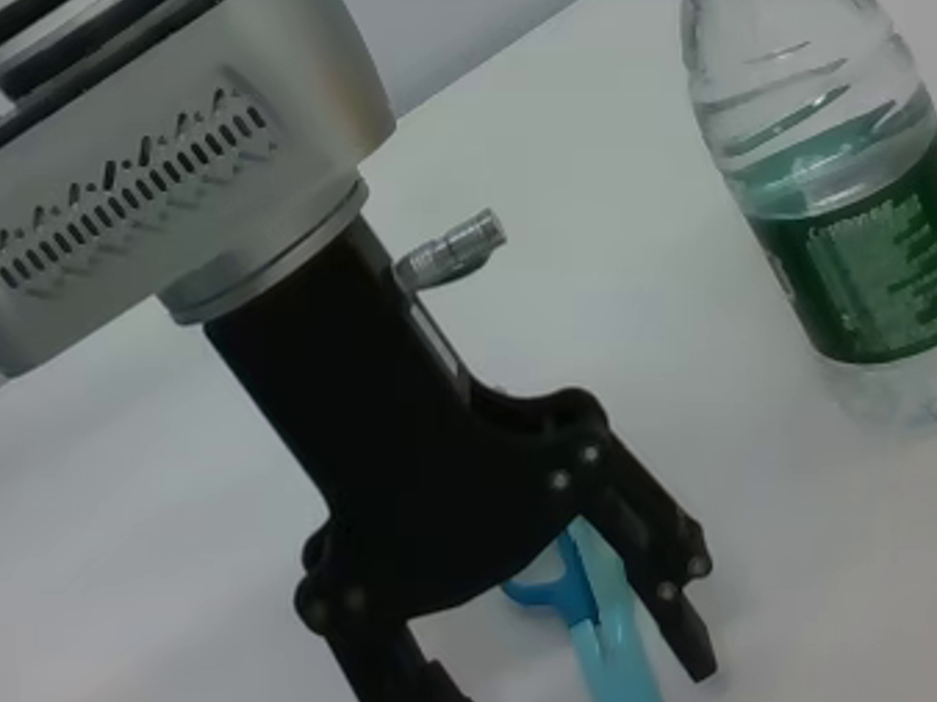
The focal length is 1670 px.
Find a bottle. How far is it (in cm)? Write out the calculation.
Location: (813, 106)
Edge pixels: (729, 182), (921, 83)
Apparent size = sqrt((921 - 729)^2 + (182 - 83)^2) = 216 px
Real size ≈ 5.7 cm
Distance = focal length * real size / apparent size = 1670 * 5.7 / 216 = 44.1 cm
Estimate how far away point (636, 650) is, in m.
0.47
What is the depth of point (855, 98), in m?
0.44
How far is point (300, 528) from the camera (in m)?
0.61
